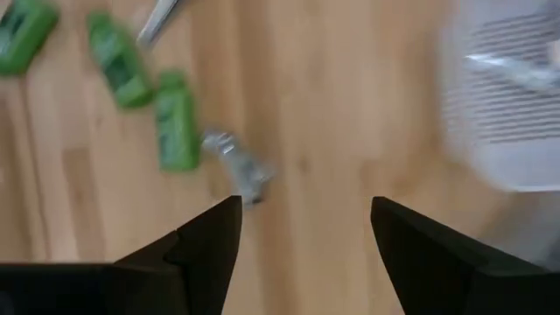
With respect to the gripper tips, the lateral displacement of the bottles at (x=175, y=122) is 112 millimeters left.
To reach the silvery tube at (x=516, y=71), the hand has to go right.
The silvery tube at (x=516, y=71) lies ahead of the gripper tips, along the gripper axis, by 156 millimeters.
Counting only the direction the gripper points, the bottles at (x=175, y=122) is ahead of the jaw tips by 172 millimeters.
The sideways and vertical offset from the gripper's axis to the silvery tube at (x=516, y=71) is 191 millimeters right and 41 millimeters up.
